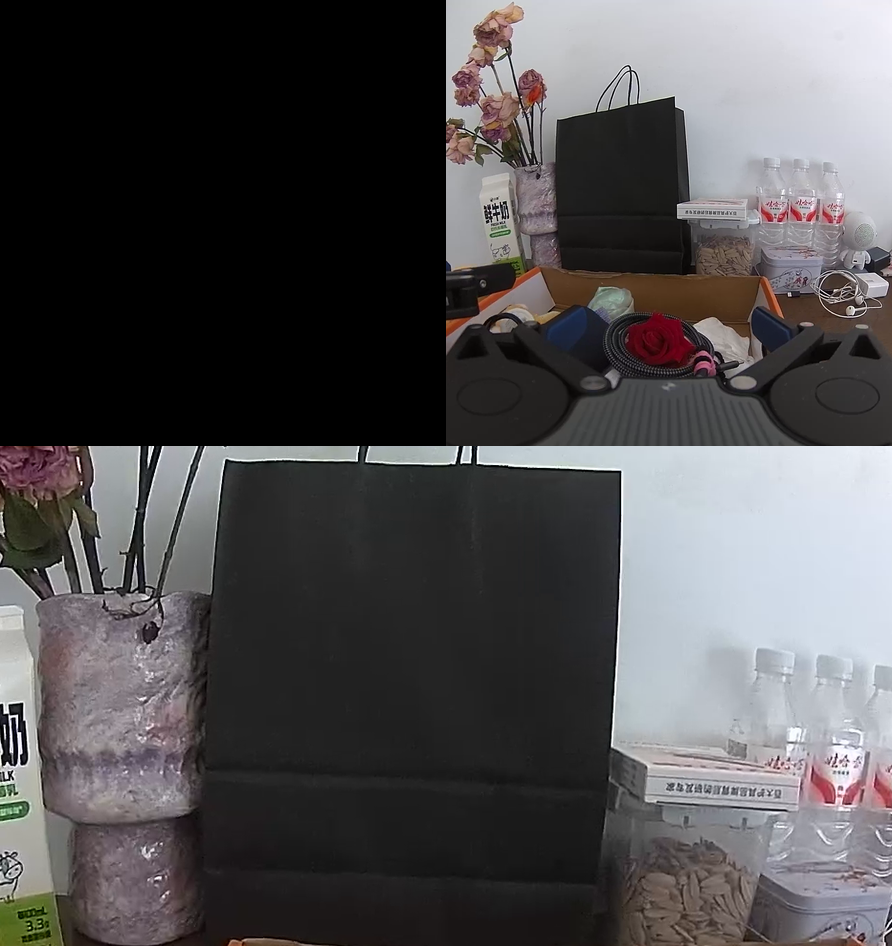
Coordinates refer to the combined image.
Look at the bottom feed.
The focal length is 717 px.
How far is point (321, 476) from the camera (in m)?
0.415
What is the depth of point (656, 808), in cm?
42.3
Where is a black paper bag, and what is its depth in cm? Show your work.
Pixel: (411, 699)
Opposite edges: (211, 636), (614, 656)
Size in pixels = √((614 − 211)² + (656 − 636)²) = 403 px
Real size ≈ 24.8 cm
Depth = focal length × real size / size in pixels = 717 × 24.8 / 403 = 44.1 cm
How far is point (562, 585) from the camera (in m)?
0.411
